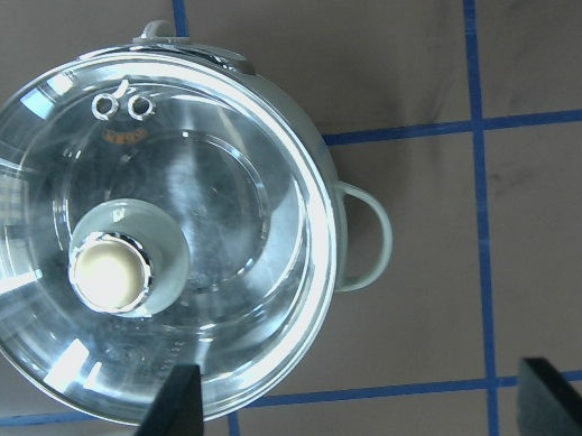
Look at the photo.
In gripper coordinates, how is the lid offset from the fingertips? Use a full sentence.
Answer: Relative to the jaws and in their own frame, the lid is 106 millimetres left, 19 millimetres up and 129 millimetres forward.
